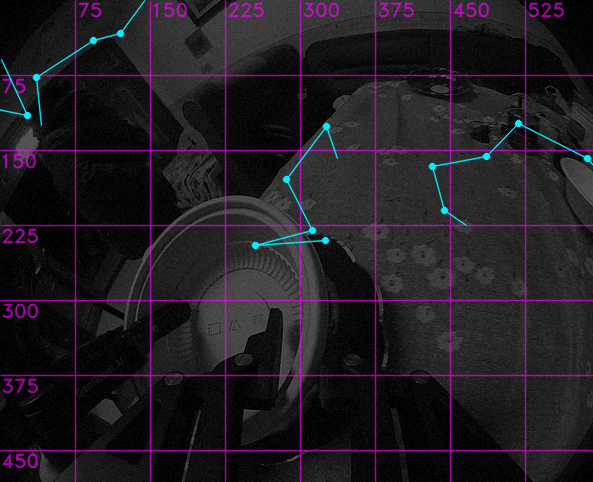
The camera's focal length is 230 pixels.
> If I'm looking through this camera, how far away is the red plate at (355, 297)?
148 millimeters
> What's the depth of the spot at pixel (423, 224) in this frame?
208 millimeters
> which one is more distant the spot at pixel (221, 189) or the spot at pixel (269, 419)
The spot at pixel (221, 189)
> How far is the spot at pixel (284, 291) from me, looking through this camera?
144 millimeters
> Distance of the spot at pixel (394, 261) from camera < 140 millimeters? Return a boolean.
False
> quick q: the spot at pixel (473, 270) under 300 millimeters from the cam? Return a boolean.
True
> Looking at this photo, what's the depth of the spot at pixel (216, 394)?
59 millimeters
